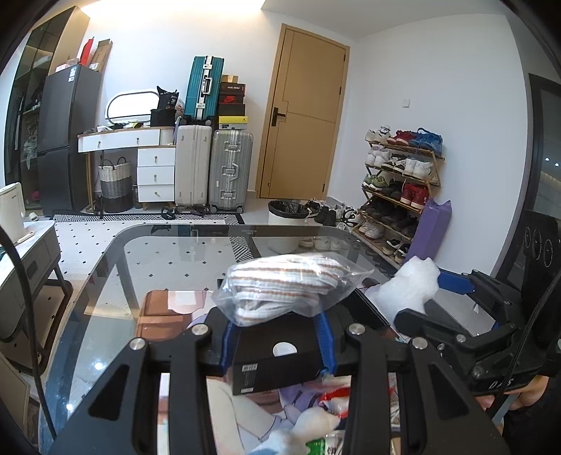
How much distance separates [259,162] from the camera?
229.7cm

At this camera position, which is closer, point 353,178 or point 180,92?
point 180,92

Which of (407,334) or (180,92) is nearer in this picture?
(407,334)

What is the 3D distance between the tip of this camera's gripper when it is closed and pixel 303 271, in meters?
0.049

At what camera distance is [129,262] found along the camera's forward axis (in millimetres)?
348

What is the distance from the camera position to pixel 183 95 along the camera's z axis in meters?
1.495

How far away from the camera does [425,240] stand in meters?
1.217

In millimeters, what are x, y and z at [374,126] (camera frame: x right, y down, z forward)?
(975, -1094, 1862)

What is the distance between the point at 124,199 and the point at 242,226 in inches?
63.98

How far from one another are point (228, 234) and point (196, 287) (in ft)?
0.772

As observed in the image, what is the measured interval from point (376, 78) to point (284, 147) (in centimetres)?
133.7

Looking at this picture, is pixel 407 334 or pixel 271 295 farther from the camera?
pixel 407 334

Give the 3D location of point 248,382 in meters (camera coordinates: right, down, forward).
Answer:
(-0.029, 0.140, 0.165)

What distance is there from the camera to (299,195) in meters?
2.647

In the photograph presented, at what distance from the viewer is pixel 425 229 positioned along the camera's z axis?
1204 mm

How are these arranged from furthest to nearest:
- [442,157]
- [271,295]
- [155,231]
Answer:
[442,157] → [155,231] → [271,295]

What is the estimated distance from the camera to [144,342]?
6.4 cm

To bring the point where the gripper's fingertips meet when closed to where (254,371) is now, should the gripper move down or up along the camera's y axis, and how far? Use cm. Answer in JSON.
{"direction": "down", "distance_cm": 8.6}

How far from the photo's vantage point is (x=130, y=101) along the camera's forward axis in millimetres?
1435

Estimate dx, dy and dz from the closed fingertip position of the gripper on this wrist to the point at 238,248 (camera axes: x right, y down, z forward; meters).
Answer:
(-0.093, 0.001, 0.358)

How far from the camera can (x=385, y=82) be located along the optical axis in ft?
5.210

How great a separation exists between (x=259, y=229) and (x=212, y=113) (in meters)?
1.450

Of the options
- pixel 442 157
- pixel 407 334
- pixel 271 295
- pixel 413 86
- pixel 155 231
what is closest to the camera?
pixel 271 295

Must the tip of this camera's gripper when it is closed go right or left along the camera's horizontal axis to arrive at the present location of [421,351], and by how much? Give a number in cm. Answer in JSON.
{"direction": "right", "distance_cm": 5.3}

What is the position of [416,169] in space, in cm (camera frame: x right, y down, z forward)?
(94.6, -43.5, 122.9)

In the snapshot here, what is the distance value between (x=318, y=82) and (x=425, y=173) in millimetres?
1695

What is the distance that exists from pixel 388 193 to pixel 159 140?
191.0 centimetres
